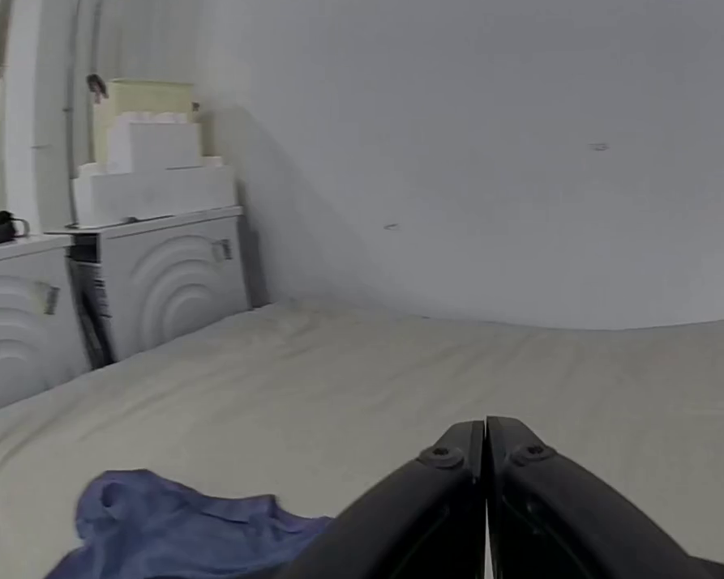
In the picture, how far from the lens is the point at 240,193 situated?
1.813 m

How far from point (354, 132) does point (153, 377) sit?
3.030ft

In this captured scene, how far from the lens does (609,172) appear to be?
984 millimetres

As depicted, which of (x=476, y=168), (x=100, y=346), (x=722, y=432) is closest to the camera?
(x=722, y=432)

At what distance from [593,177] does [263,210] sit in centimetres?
120.1

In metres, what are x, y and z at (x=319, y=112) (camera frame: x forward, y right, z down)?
(1.481, -0.162, -0.584)

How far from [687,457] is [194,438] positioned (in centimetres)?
77.2

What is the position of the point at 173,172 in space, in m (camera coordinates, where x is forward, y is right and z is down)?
(1.460, -0.649, -0.363)

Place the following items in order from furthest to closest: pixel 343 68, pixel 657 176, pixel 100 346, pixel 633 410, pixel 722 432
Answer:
1. pixel 343 68
2. pixel 100 346
3. pixel 657 176
4. pixel 633 410
5. pixel 722 432

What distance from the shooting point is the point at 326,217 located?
156.1 centimetres

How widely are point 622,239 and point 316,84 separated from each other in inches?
43.12

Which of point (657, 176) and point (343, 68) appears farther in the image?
point (343, 68)

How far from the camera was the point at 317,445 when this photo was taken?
28.52 inches

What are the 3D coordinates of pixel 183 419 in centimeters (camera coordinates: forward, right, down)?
(84.3, -34.9, 24.8)

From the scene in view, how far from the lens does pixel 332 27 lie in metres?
1.377

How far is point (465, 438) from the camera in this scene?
10.1 centimetres

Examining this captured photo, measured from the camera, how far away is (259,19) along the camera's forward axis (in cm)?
157.0

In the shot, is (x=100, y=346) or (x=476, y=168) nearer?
(x=476, y=168)

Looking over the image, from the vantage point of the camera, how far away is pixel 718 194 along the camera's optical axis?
833 mm

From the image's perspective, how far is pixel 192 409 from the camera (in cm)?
87.7

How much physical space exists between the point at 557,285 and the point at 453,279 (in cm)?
30.9

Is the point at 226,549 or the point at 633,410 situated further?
the point at 633,410

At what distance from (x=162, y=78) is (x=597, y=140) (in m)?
2.036
